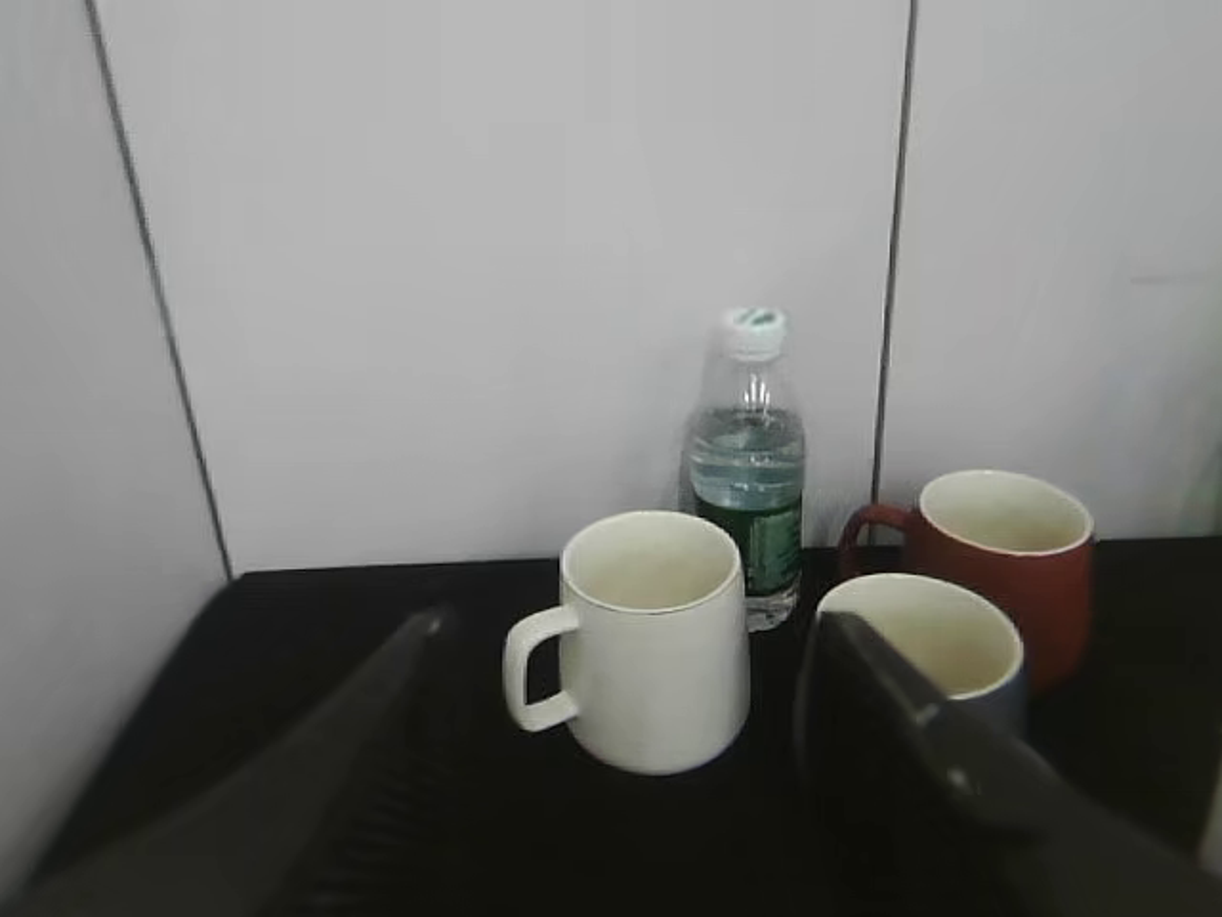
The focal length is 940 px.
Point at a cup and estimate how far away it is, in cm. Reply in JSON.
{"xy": [646, 621], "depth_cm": 37.6}
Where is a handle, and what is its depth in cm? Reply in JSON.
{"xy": [554, 621], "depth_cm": 39.9}
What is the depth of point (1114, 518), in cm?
56.0
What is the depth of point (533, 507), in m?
0.56
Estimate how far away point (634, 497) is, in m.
0.56
